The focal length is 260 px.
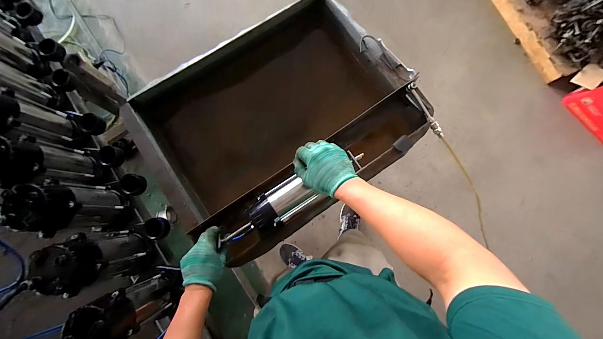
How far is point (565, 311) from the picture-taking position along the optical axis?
1380 mm

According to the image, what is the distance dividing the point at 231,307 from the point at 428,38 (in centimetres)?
190.8

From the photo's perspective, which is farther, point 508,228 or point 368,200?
point 508,228

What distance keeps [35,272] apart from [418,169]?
4.974 feet

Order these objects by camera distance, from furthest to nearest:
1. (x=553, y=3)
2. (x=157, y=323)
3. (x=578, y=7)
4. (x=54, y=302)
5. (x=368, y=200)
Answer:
(x=553, y=3), (x=578, y=7), (x=54, y=302), (x=157, y=323), (x=368, y=200)

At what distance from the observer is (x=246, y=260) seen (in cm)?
67.3

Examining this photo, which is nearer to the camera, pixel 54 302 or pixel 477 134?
pixel 54 302

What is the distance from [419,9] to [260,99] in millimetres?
1318

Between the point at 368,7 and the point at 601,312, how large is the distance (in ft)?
6.859

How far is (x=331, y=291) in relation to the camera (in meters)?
0.402

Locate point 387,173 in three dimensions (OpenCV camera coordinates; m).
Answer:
(0.482, 0.023, 1.457)

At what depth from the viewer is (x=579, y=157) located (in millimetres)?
1456

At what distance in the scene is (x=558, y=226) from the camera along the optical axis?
1463mm

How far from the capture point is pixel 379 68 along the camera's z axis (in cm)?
80.1

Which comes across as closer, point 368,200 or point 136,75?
point 368,200

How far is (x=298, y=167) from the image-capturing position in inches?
22.07

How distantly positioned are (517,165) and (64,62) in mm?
2147

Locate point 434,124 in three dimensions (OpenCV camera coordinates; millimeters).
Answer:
(369, -125, 721)

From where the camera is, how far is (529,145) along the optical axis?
146.7 centimetres

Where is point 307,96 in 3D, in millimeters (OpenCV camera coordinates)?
(23, -282, 998)

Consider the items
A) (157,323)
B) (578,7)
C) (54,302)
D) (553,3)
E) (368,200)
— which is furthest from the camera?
(553,3)

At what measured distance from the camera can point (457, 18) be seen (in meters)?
1.621

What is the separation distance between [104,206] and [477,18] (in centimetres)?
214.1
